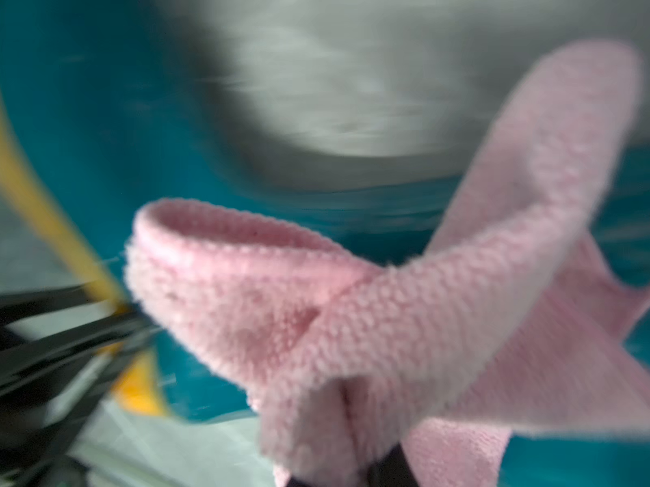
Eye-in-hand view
200 mm — is the point at 283,20 closer than that to the camera? Answer yes or no.
Yes

Determine whether the point at 354,40 is positioned farther from the camera than the point at 182,439. Answer yes or no.
No

How far is the point at 182,439 located from the point at 215,72? Give it in millimetres.
278

what is distance of the point at 548,31 to the camera
Give it in millimetres.
104

Distance to the point at 215,72 exceeds distance to the point at 406,99 by how much? Give it in millimetres.
32

depth of the point at 425,168
Give it in millimetres.
132

